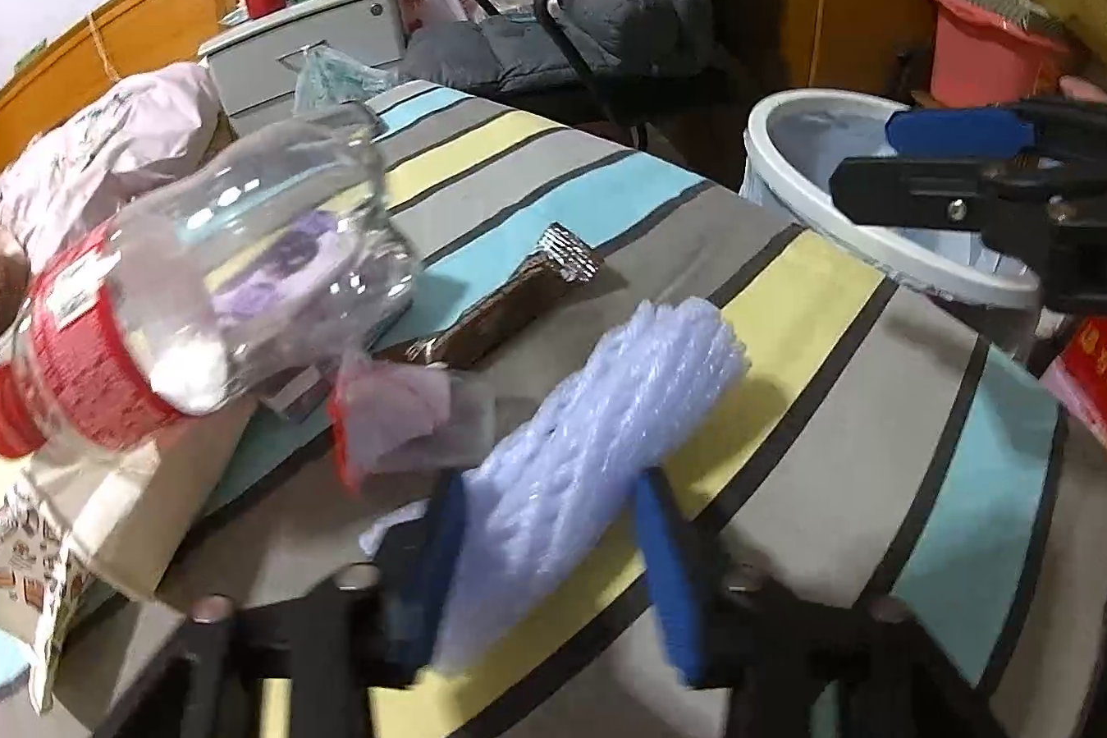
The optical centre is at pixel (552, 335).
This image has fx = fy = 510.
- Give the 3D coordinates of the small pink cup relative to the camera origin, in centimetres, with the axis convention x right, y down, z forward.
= (-3.9, 1.5, 12.7)
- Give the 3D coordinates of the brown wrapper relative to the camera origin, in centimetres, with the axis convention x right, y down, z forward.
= (-1.7, -1.2, 17.0)
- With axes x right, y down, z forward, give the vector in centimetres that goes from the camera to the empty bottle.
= (-7.0, -1.2, 8.8)
